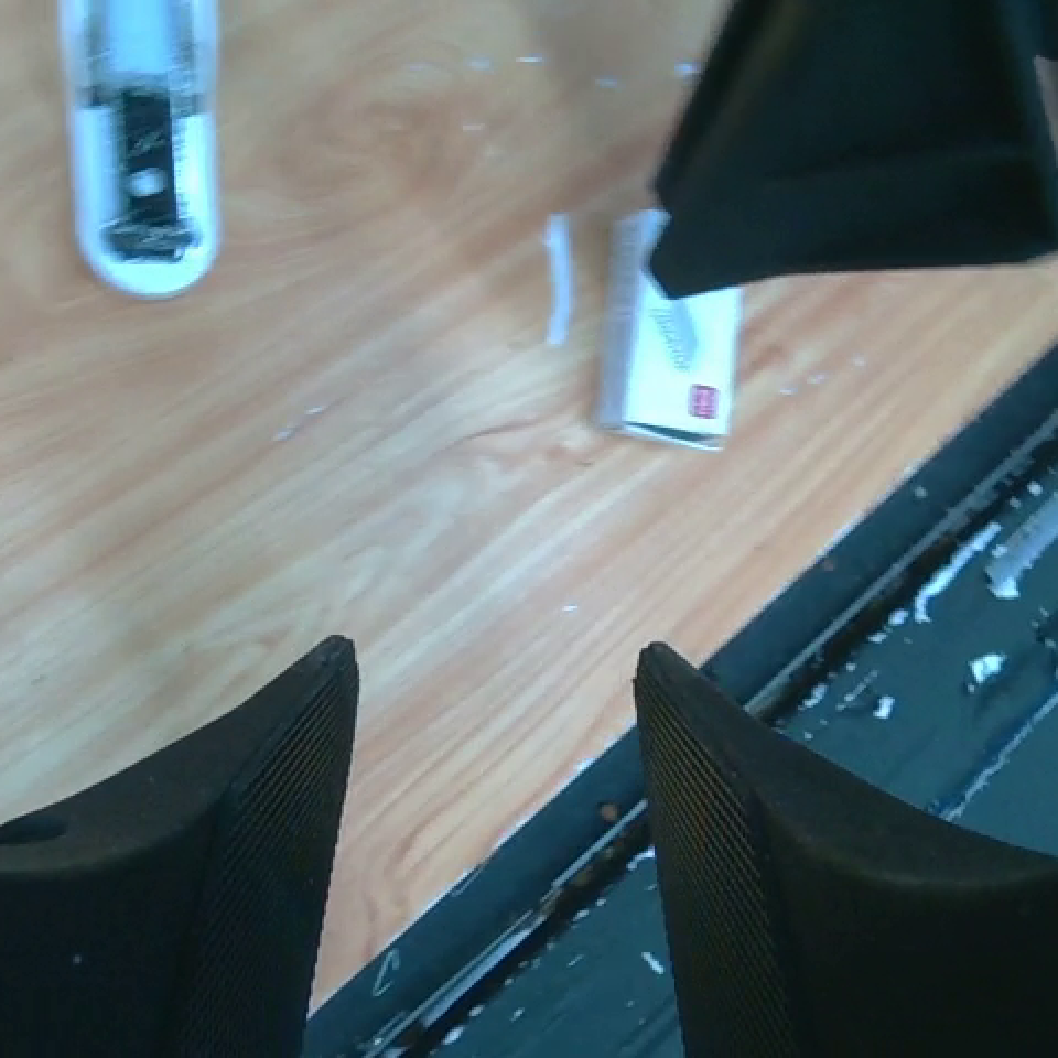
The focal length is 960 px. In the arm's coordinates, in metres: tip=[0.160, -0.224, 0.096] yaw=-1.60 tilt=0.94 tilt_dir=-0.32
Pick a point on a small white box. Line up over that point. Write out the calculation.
Small white box: at (671, 340)
Where the gripper would land: (362, 614)
Offset right in the picture ≈ 0.074 m
Offset up in the picture ≈ 0.070 m
Picture right, in the arm's axes = (cos(yaw), sin(yaw)) = (cos(-1.60), sin(-1.60)) = (-0.029, -1.000)
Picture up, in the arm's axes = (-sin(yaw), cos(yaw)) = (1.000, -0.029)
Move = offset right · picture right + offset up · picture up = 0.074 · (-0.029, -1.000) + 0.070 · (1.000, -0.029) = (0.068, -0.076) m
Target = tip + move = (0.160, -0.224) + (0.068, -0.076) = (0.228, -0.300) m
Length of the move = √(0.068² + (-0.076)²) = 0.102 m
Lined up before moving (within 0.02 m)? 0.102 ≥ 0.02, so no
